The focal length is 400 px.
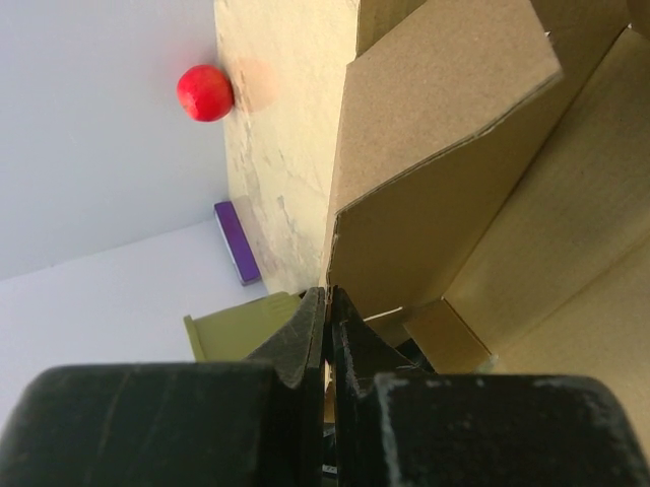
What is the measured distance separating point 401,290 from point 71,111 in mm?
574

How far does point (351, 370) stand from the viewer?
0.074 meters

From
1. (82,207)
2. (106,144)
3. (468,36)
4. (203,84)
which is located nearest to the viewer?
(468,36)

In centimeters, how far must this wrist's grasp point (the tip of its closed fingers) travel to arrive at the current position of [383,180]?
6.0

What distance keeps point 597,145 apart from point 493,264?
8.4 cm

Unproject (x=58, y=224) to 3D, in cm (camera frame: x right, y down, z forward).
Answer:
(-50.0, -4.6, 71.9)

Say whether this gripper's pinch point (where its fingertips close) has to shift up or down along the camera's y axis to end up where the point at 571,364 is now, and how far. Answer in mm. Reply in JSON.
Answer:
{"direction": "down", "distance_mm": 38}

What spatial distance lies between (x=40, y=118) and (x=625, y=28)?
652mm

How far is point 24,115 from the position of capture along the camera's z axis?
525mm

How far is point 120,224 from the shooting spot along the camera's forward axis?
80.1cm

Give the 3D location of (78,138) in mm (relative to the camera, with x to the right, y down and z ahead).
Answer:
(-382, -167, 593)

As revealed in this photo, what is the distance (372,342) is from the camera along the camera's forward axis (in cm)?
9.3

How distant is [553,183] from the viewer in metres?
0.167

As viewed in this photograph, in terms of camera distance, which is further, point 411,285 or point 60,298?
point 60,298

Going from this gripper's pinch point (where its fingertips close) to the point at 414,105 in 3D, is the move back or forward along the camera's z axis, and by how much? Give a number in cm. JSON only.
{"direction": "back", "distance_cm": 4.3}

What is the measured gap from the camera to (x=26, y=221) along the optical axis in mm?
679

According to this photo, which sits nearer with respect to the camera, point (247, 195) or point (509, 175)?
point (509, 175)

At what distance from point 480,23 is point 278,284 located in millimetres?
661

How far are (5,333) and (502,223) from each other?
2.968 feet

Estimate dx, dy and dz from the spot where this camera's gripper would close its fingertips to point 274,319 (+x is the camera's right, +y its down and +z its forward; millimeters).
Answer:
(-70, 67, 342)

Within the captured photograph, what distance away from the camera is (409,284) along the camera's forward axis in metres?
0.201

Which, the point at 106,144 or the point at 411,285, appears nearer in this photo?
the point at 411,285

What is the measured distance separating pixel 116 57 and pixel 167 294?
481 mm

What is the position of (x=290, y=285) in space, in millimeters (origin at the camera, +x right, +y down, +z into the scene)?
(-68, 58, 647)

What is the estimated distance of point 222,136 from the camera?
2.400 feet

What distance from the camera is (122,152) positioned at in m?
0.653

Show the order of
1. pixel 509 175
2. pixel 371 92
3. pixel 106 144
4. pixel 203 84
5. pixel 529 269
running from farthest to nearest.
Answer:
pixel 106 144, pixel 203 84, pixel 529 269, pixel 509 175, pixel 371 92
